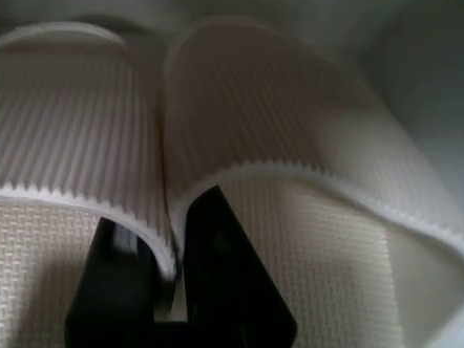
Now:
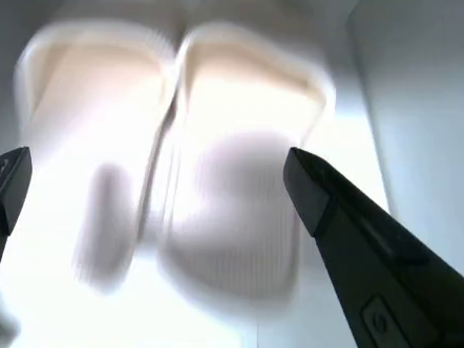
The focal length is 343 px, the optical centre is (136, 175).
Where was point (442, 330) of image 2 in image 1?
on the gripper
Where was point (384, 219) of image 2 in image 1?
on the gripper
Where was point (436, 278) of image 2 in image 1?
on the gripper
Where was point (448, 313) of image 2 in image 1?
on the gripper
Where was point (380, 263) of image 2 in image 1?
on the gripper
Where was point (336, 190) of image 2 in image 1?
on the gripper
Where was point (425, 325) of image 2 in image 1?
on the gripper
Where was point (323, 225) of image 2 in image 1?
on the gripper
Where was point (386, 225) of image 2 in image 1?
on the gripper
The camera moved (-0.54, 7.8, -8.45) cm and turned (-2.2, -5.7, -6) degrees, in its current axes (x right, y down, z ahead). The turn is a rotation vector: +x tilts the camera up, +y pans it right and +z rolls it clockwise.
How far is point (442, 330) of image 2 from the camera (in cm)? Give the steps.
Same point in image 1: it moves with the camera, so can't triangulate
Depth by eye ~ 6.1 cm
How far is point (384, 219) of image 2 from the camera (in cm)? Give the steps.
Same point in image 1: it moves with the camera, so can't triangulate
Depth by eye ~ 8.4 cm
